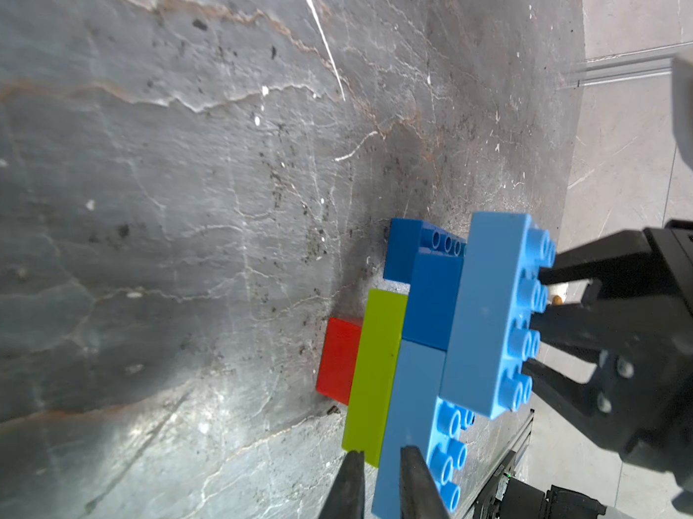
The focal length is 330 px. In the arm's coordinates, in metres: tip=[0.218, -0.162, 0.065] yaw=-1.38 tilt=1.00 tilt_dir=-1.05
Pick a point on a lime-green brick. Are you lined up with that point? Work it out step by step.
Lime-green brick: at (382, 330)
Spot straight below the gripper: (263, 410)
Error right in the image ~ 0.031 m
Error up in the image ~ 0.028 m
Image right, in the arm's axes = (cos(yaw), sin(yaw)) = (cos(-1.38), sin(-1.38)) = (0.190, -0.982)
Image up, in the arm's axes = (-sin(yaw), cos(yaw)) = (0.982, 0.190)
Move = error right * image right + error up * image up = 0.031 * (0.190, -0.982) + 0.028 * (0.982, 0.190) = (0.033, -0.025) m
Goal = tip + move = (0.218, -0.162) + (0.033, -0.025) = (0.251, -0.187) m
Distance to move = sqrt(0.033**2 + (-0.025)**2) = 0.041 m
Lined up (within 0.02 m)? 0.041 >= 0.02, so no
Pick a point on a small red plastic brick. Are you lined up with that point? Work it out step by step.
Small red plastic brick: at (342, 336)
Spot straight below the gripper: (263, 410)
Error right in the image ~ 0.034 m
Error up in the image ~ 0.020 m
Image right, in the arm's axes = (cos(yaw), sin(yaw)) = (cos(-1.38), sin(-1.38)) = (0.190, -0.982)
Image up, in the arm's axes = (-sin(yaw), cos(yaw)) = (0.982, 0.190)
Move = error right * image right + error up * image up = 0.034 * (0.190, -0.982) + 0.020 * (0.982, 0.190) = (0.026, -0.030) m
Goal = tip + move = (0.218, -0.162) + (0.026, -0.030) = (0.244, -0.192) m
Distance to move = sqrt(0.026**2 + (-0.030)**2) = 0.040 m
Lined up (within 0.02 m)? 0.040 >= 0.02, so no
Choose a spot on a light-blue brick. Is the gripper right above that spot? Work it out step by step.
Light-blue brick: at (494, 340)
Spot straight below the gripper: (263, 410)
Error right in the image ~ 0.035 m
Error up in the image ~ 0.031 m
Image right, in the arm's axes = (cos(yaw), sin(yaw)) = (cos(-1.38), sin(-1.38)) = (0.190, -0.982)
Image up, in the arm's axes = (-sin(yaw), cos(yaw)) = (0.982, 0.190)
Move = error right * image right + error up * image up = 0.035 * (0.190, -0.982) + 0.031 * (0.982, 0.190) = (0.037, -0.028) m
Goal = tip + move = (0.218, -0.162) + (0.037, -0.028) = (0.255, -0.190) m
Distance to move = sqrt(0.037**2 + (-0.028)**2) = 0.046 m
Lined up (within 0.02 m)? 0.046 >= 0.02, so no
